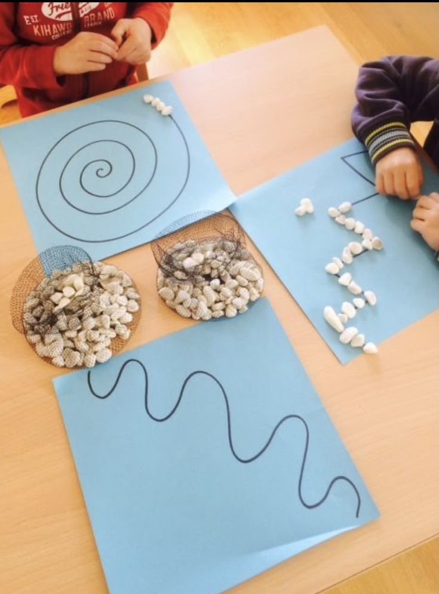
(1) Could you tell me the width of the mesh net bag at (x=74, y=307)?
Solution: about 14.9cm
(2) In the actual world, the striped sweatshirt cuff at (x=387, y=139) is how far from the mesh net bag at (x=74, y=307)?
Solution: about 47.1cm
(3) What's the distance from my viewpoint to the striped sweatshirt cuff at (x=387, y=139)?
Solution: about 106.2cm
